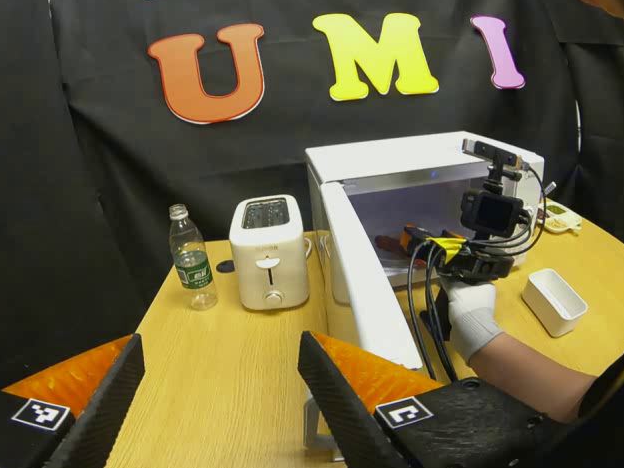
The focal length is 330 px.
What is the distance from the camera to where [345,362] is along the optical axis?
0.409 ft

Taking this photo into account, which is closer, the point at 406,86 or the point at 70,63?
the point at 70,63

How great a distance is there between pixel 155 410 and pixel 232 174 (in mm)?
646

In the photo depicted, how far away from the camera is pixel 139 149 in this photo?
2.251 feet

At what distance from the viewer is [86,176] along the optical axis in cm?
64.2

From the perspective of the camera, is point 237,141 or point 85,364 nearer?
point 85,364

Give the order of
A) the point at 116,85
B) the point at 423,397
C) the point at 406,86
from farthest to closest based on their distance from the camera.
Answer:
1. the point at 406,86
2. the point at 116,85
3. the point at 423,397

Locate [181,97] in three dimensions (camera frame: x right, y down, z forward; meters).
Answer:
(-0.313, -0.388, 0.680)

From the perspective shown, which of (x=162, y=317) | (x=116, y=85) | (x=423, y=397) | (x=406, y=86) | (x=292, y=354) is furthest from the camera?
(x=406, y=86)

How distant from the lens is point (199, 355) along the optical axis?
1.413 ft

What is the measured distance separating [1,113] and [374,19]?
3.304ft

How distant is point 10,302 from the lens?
0.454m

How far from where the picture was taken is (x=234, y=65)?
2.251 feet

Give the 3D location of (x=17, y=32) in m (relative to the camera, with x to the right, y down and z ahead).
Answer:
(-0.645, -0.527, 0.345)

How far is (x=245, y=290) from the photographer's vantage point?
51.5 centimetres

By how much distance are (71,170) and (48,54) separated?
36.2 cm

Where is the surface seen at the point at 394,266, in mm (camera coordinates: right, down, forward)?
(152, 68, 568)

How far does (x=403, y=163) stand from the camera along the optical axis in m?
0.484

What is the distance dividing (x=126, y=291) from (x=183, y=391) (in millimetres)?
569

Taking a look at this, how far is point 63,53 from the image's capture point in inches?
19.66

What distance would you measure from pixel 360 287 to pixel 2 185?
0.712 metres

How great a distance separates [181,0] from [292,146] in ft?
1.824

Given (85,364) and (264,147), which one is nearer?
(85,364)
